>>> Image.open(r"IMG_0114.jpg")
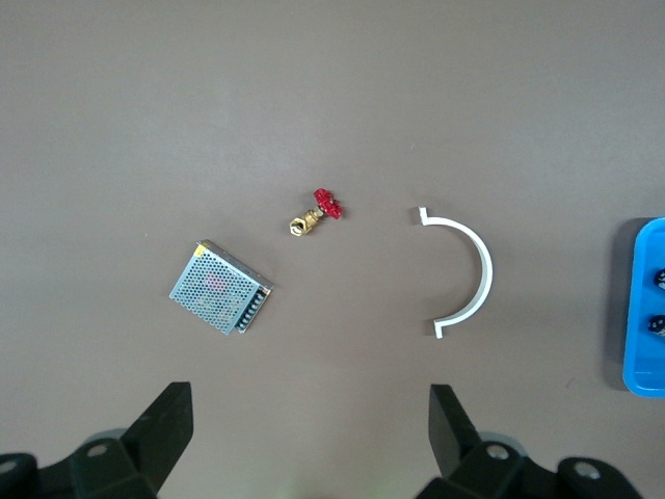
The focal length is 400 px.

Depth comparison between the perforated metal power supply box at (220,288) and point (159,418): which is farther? the perforated metal power supply box at (220,288)
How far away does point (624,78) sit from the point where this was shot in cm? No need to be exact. approx. 55 cm
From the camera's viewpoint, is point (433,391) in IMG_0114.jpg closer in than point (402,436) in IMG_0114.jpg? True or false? true
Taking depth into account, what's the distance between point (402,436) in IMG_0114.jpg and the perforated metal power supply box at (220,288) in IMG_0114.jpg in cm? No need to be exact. approx. 38 cm
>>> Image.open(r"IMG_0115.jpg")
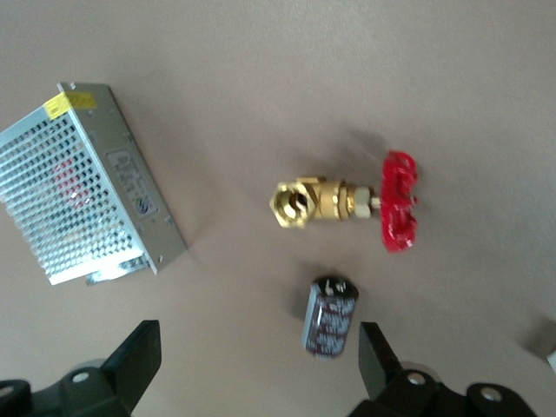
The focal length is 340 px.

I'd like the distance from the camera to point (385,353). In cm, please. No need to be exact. approx. 12 cm
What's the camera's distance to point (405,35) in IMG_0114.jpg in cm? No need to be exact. approx. 56 cm
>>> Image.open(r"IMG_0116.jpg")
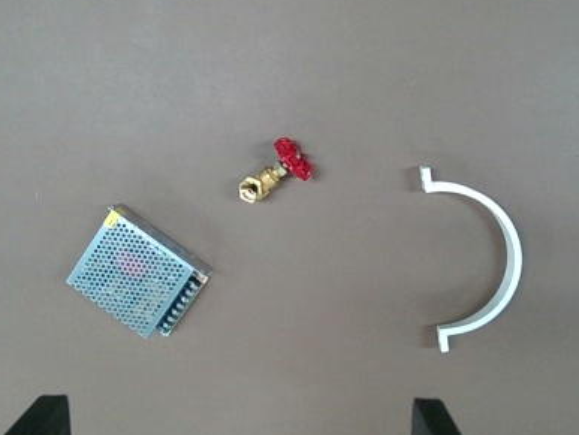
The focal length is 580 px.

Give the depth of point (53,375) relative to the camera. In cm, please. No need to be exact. approx. 69 cm
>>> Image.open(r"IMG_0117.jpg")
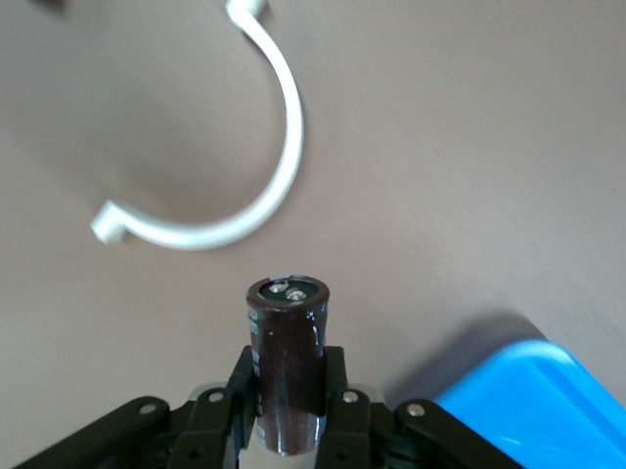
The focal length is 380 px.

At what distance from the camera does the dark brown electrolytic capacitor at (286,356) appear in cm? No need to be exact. approx. 13 cm
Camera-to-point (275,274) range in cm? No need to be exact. approx. 29 cm
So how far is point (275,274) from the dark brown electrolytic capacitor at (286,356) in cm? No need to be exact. approx. 17 cm
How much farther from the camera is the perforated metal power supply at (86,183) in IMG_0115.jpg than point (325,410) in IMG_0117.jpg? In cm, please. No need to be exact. 8 cm
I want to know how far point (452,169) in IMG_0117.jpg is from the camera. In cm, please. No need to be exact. approx. 27 cm
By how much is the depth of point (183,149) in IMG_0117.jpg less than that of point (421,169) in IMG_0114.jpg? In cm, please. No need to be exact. 32 cm
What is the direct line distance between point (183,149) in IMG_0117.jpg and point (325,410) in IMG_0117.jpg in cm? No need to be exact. approx. 21 cm
